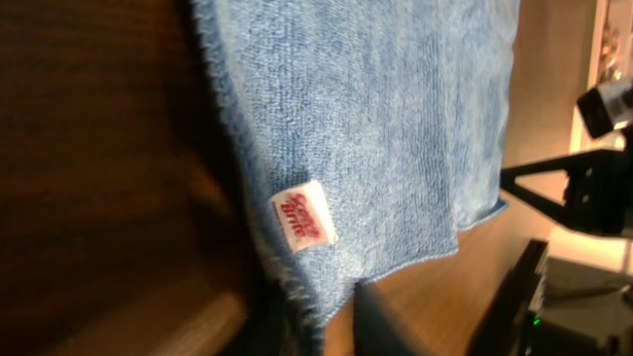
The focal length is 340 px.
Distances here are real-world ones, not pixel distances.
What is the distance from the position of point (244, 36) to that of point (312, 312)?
8.8 cm

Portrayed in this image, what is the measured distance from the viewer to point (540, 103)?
429 millimetres

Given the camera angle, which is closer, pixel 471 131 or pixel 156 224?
pixel 156 224

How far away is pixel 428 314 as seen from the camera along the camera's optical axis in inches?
8.84

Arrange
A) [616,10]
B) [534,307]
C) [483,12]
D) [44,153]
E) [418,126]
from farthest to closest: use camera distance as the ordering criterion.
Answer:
[616,10], [534,307], [483,12], [418,126], [44,153]

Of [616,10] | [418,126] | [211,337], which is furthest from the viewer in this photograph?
[616,10]

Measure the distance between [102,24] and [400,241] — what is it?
0.456 ft

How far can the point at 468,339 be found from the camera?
1.007ft

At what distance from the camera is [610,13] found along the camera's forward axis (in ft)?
3.082

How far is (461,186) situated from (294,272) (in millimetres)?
149

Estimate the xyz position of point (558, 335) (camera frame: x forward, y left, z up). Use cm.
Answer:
(33.2, -24.1, -15.8)

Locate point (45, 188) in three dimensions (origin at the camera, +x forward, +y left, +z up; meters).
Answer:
(0.064, 0.053, -0.002)

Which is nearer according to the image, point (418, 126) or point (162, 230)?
point (162, 230)

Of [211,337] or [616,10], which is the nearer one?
[211,337]

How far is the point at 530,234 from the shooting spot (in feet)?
1.601

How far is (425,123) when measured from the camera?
0.539 ft

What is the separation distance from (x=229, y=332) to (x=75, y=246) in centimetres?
5.2

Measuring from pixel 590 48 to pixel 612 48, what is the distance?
0.371 feet

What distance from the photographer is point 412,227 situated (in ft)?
0.534

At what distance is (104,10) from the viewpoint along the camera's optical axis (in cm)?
6.8

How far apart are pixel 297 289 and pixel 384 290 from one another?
80 mm

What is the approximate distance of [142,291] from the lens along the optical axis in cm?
8.1

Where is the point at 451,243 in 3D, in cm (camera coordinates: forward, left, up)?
(18.3, -7.4, -3.6)
